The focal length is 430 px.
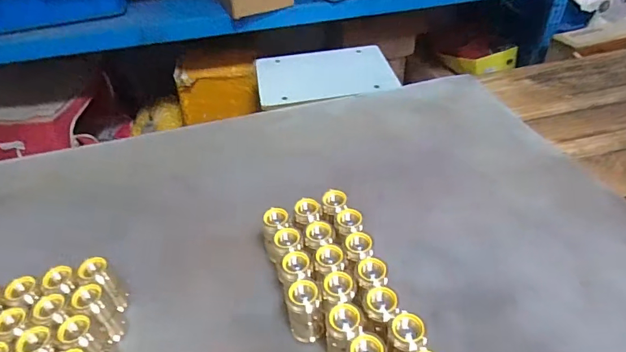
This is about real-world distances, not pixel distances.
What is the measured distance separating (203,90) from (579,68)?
0.985 m

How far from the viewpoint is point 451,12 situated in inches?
62.49

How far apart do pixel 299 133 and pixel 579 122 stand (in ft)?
1.404

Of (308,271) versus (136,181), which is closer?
(308,271)

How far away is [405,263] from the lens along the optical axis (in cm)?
47.4

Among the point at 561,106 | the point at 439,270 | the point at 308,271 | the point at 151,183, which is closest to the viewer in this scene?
the point at 308,271

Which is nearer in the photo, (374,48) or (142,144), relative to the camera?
(142,144)

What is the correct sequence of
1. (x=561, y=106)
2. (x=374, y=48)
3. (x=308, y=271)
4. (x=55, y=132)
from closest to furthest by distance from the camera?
(x=308, y=271) < (x=561, y=106) < (x=374, y=48) < (x=55, y=132)

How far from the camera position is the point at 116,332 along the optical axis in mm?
418

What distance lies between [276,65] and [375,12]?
13.63 inches

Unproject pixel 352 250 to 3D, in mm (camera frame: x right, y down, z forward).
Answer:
(39, 72, 417)

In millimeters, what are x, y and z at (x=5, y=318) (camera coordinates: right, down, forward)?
(-273, 127, 381)

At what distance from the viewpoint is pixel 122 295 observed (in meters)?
0.442

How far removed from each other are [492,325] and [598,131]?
39.0 centimetres

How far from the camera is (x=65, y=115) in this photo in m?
1.287

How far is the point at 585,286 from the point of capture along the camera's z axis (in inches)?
16.94

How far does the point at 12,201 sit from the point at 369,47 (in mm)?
868

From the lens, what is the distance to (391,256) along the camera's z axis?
483 millimetres

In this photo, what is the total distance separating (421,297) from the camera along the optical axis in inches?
17.09

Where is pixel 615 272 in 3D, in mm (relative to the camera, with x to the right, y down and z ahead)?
(308, 98, 437)

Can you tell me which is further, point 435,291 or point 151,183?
point 151,183

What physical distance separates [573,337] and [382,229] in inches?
8.44

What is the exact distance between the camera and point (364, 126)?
0.663m
